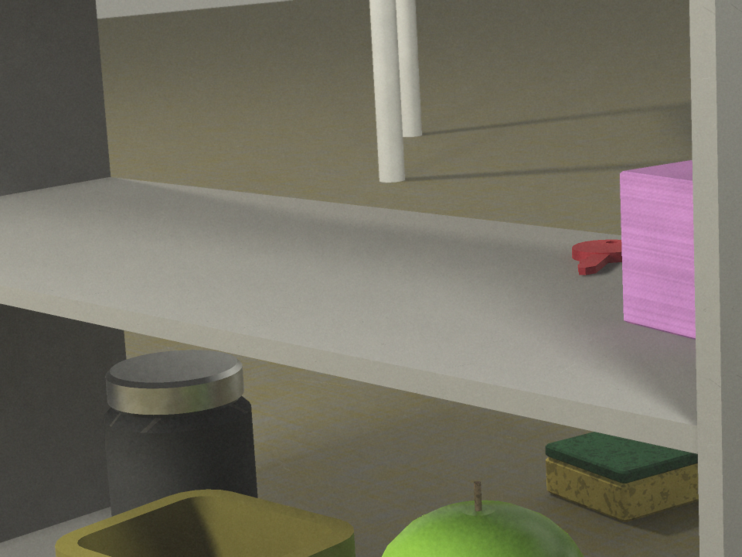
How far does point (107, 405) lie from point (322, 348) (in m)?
0.395

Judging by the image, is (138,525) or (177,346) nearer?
(138,525)

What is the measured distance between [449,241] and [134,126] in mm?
1985

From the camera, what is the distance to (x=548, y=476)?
88.0 centimetres

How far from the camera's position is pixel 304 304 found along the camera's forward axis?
0.555m

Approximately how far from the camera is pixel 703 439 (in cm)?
40.4

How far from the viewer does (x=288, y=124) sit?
2.505m

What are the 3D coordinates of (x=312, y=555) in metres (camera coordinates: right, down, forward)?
(-0.020, 0.097, 0.620)

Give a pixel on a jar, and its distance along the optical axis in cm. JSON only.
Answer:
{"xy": [177, 427], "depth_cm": 72.0}

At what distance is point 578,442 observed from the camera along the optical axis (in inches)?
34.64

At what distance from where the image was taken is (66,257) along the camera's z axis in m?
0.655

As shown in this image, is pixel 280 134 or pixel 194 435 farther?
pixel 280 134

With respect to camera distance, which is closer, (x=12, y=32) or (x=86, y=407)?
(x=12, y=32)

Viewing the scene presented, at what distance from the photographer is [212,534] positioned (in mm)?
692

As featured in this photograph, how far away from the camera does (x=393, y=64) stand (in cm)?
189.5

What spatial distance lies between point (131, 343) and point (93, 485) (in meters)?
0.384

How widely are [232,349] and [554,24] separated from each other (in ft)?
12.347

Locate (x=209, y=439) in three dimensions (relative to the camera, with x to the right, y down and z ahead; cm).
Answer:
(-6.6, 6.6, 72.4)
